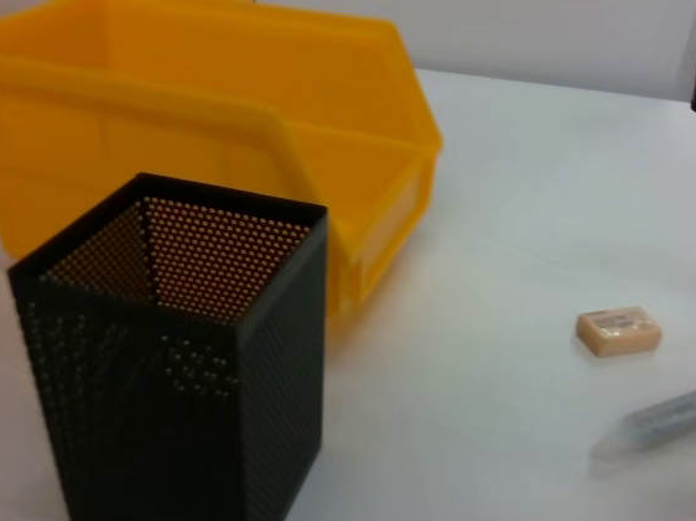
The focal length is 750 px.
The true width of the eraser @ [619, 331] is 2.3 cm.
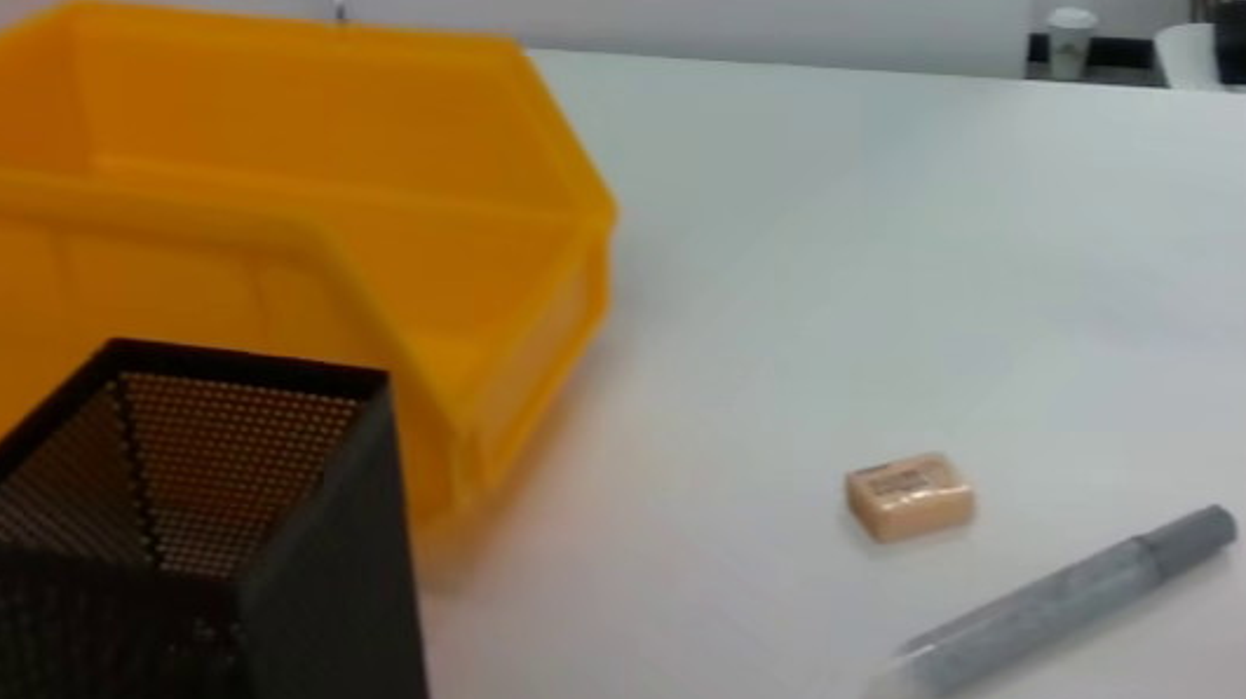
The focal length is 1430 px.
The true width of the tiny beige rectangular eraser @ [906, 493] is 2.3 cm.
